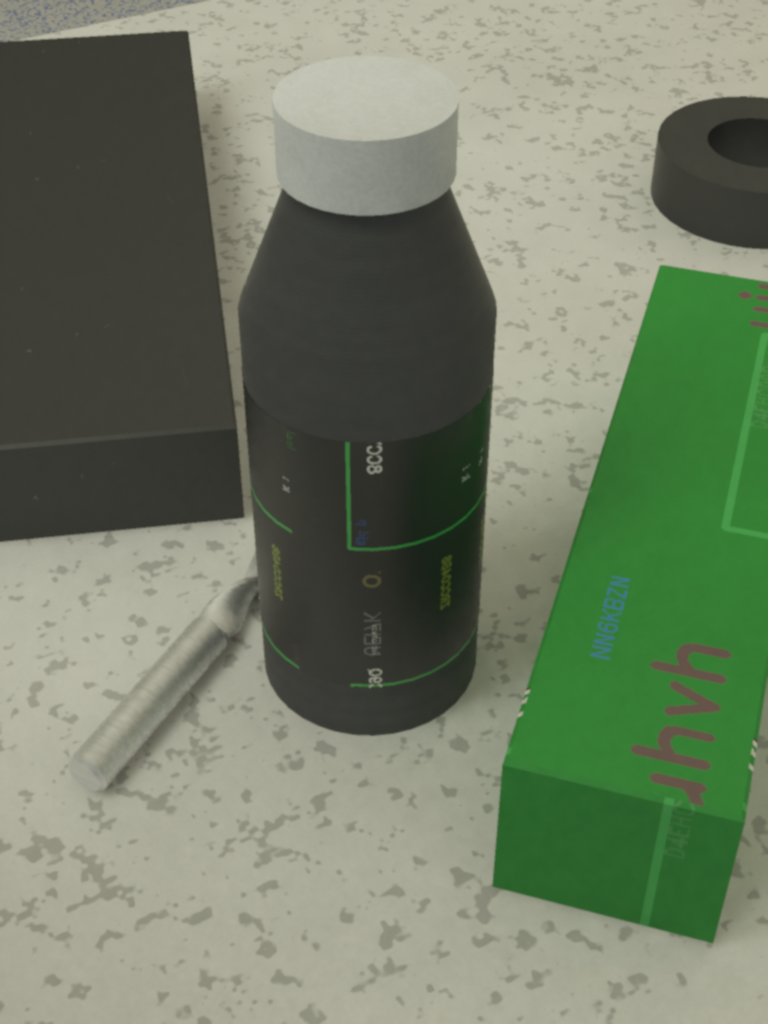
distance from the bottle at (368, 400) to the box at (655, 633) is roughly 73 millimeters
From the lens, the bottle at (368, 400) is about 253 millimeters away.
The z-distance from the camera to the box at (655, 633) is 281 millimeters.
